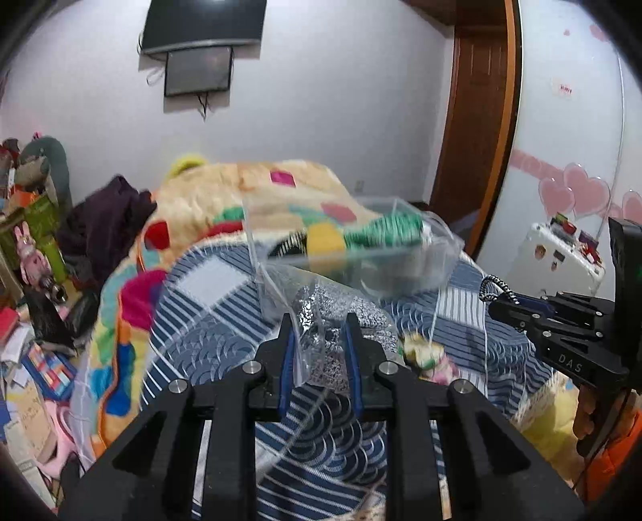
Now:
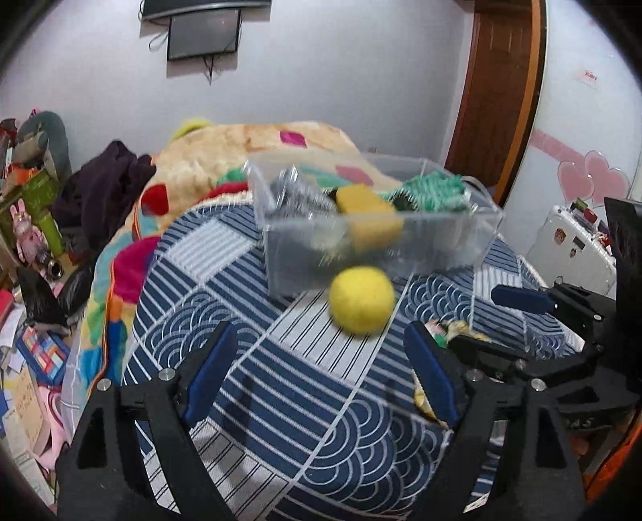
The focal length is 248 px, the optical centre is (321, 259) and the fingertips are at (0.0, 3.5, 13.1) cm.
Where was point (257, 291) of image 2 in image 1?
[253, 315]
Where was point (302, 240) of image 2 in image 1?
[285, 273]
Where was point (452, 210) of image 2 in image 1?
[408, 244]
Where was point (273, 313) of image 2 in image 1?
[265, 331]
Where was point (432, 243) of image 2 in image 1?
[395, 273]
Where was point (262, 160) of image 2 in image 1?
[254, 200]
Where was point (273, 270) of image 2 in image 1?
[264, 297]
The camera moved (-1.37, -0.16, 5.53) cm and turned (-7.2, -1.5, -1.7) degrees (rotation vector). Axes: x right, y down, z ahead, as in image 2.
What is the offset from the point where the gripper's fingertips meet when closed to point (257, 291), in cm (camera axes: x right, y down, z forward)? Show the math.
Same point in image 1: (253, 315)
Lens distortion: too large to triangulate
Depth by eye: about 19.7 cm
Right of the camera: about -5.3 cm
Down from the camera: about 2.6 cm
From the fingertips = (right, down, depth) - fingertips = (-5.3, 2.6, 19.7) - (0.0, 3.5, 13.1) = (-5.3, -0.9, 6.6) cm
Is that point where the fingertips would close? no
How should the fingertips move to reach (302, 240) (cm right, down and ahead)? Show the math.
Same point in image 1: (285, 273)
Lens distortion: too large to triangulate
Depth by eye: about 15.9 cm
Right of the camera = (x - centre x) * depth / focal length = (302 - 321) * 15.9 / 248 = -1.2 cm
Down from the camera = (y - centre y) * depth / focal length = (240 - 259) * 15.9 / 248 = -1.2 cm
From the fingertips = (right, down, depth) - fingertips = (-1.2, -1.2, 15.9) - (0.0, 3.5, 13.1) = (-1.2, -4.7, 2.8) cm
Is that point where the fingertips would close? no
